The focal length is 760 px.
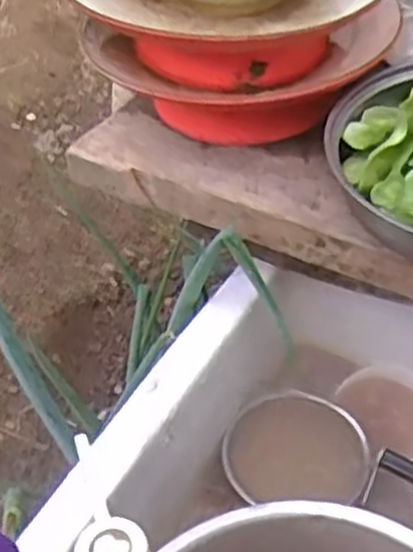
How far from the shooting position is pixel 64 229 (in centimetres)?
176.2

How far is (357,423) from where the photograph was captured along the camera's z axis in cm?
71.6

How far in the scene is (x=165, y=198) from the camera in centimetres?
69.9

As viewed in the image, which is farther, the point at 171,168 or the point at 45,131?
the point at 45,131

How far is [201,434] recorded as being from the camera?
65.2 centimetres

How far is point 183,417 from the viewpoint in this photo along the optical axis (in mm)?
621

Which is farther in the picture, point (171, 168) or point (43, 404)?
point (43, 404)

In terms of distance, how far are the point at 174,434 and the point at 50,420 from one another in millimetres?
233

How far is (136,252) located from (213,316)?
3.324 ft

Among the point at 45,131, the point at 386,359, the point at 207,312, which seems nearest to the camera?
the point at 207,312

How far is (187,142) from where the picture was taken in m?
0.73

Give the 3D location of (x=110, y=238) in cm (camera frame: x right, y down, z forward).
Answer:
(-21.2, -8.2, 173.1)

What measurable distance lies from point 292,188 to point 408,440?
0.918 ft

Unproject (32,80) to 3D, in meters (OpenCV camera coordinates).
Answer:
(-0.443, -0.499, 2.033)

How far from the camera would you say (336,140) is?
612mm

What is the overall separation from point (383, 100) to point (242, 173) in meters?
0.15

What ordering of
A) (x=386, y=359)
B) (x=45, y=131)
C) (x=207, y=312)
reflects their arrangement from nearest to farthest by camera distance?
(x=207, y=312)
(x=386, y=359)
(x=45, y=131)

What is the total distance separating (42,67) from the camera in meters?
2.06

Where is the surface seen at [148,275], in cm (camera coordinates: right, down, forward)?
(-12.3, 0.1, 166.8)

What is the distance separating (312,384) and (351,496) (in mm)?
128

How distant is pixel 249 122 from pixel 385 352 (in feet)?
0.88

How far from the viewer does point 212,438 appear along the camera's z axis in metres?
0.67
